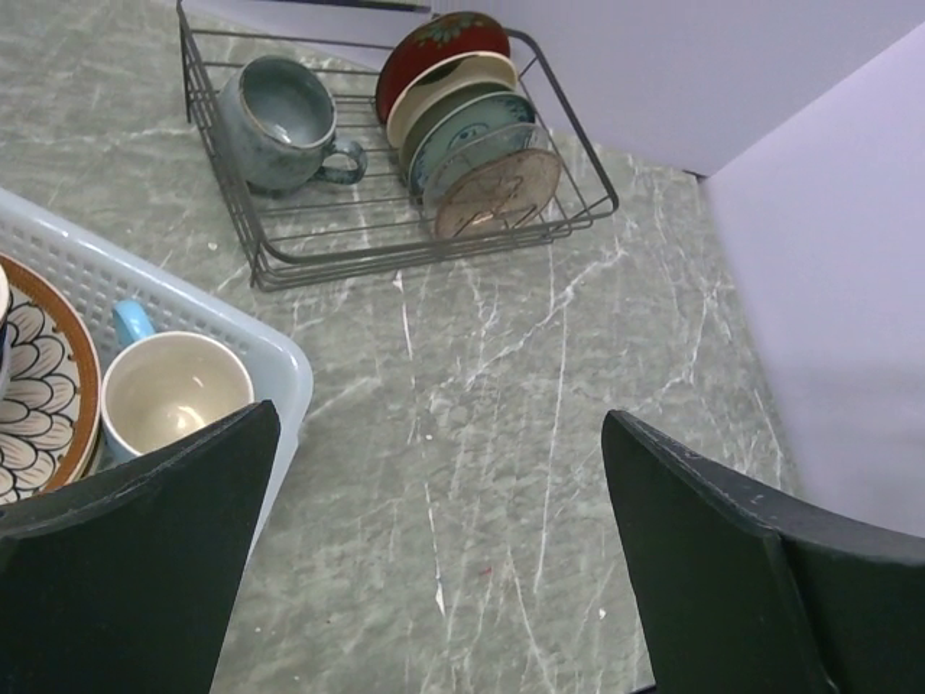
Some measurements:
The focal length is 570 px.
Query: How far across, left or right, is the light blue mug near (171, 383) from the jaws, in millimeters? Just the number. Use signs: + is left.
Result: +195
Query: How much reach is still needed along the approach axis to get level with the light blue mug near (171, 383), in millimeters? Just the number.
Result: 145
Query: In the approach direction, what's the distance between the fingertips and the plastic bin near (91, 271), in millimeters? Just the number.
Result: 179
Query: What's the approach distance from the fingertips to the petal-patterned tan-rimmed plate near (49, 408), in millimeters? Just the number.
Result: 103
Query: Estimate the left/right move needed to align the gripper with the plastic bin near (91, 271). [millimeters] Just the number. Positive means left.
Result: +229
